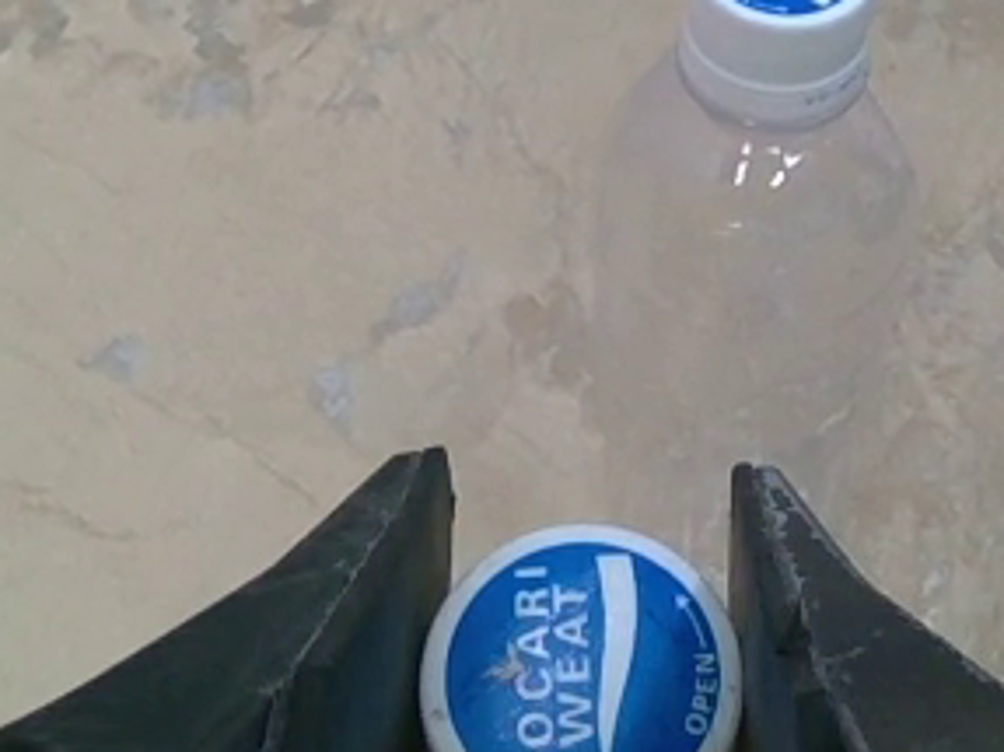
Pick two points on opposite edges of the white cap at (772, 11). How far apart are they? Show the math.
Physical span ~ 2.8 cm
Endpoints: (692, 1), (869, 24)
Span in pixels = sqrt((869 - 692)**2 + (24 - 1)**2) = 178 px
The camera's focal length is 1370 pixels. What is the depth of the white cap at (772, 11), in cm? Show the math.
Depth = focal length * physical span / span in pixels = 1370 * 2.8 / 178 = 21.6 cm
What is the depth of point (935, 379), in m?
0.413
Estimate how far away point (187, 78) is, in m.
0.486
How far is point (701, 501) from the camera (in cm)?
38.7
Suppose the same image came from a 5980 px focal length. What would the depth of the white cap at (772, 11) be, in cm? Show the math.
Depth = focal length * physical span / span in pixels = 5980 * 2.8 / 178 = 94.1 cm
